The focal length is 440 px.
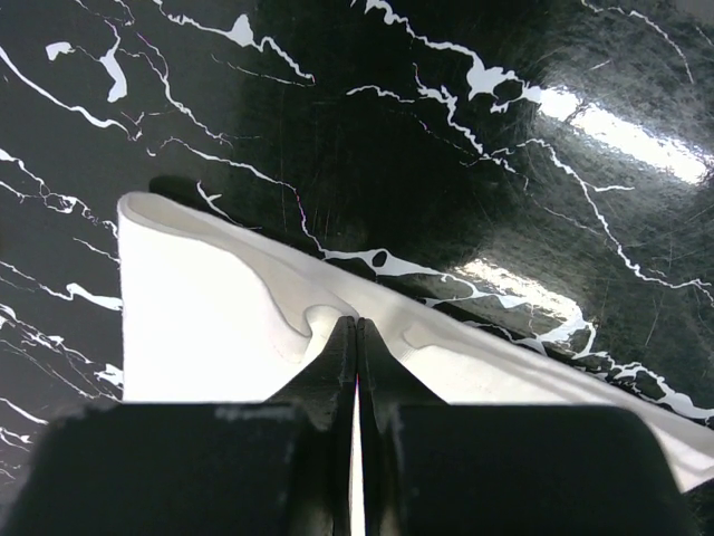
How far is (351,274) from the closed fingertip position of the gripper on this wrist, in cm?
2.2

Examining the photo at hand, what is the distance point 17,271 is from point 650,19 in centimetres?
26.5

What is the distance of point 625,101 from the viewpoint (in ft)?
0.365

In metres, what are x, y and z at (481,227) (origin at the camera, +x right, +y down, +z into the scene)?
(0.038, -0.015, 0.140)

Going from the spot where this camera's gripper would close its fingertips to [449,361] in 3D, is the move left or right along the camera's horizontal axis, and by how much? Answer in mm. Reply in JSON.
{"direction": "right", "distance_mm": 35}

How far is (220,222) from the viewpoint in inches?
6.36

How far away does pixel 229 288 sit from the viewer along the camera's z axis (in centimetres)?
17.2

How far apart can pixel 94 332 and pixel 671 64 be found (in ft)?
0.832

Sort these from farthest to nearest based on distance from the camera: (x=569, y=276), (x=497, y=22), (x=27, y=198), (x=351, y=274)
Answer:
(x=27, y=198)
(x=351, y=274)
(x=569, y=276)
(x=497, y=22)

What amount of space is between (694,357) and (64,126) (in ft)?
0.774

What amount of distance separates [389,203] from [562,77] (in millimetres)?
60

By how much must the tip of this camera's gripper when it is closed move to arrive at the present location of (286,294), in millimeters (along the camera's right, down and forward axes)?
(-27, -11, 18)

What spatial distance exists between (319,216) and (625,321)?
0.109 m

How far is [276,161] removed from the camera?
0.474 ft

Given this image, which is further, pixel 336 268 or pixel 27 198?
pixel 27 198

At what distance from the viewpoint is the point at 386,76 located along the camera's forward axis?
0.402 ft

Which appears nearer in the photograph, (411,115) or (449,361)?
(411,115)

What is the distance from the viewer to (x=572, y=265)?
0.139m

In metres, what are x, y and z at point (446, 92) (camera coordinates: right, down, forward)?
(0.024, -0.050, 0.121)

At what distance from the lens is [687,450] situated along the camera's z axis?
0.519 ft

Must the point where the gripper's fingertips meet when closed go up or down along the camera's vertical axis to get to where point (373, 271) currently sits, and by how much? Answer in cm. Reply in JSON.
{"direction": "up", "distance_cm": 2.0}

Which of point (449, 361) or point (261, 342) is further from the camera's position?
point (261, 342)

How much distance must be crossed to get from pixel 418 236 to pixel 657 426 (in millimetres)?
112

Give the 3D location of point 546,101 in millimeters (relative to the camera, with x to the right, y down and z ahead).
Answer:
(49, -46, 116)

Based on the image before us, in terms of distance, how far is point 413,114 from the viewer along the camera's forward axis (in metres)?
0.126

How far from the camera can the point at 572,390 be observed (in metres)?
0.159

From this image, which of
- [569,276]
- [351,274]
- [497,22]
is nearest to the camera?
[497,22]
